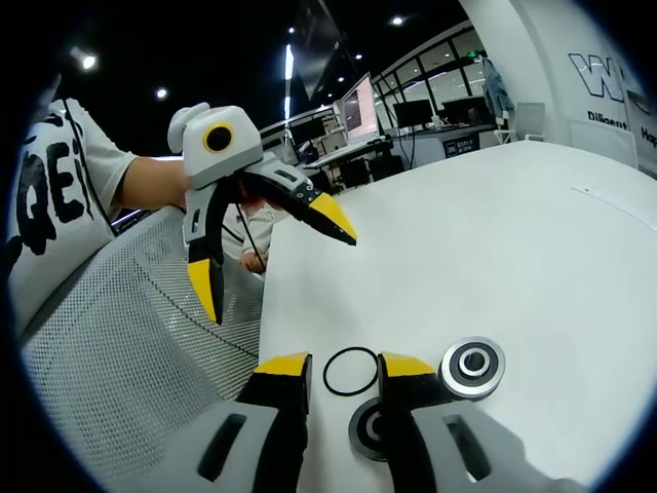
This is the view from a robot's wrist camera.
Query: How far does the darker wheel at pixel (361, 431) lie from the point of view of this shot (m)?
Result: Looks like 0.090 meters.
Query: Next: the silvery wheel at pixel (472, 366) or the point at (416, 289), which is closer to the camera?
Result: It's the silvery wheel at pixel (472, 366).
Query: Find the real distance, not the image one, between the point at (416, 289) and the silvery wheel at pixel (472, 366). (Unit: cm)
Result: Close to 10.7 centimeters.
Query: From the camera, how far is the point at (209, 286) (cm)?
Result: About 13.1 centimeters.
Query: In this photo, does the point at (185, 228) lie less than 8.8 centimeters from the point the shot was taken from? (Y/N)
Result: N
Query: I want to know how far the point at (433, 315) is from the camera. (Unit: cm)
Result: Somewhere near 16.6 centimeters.
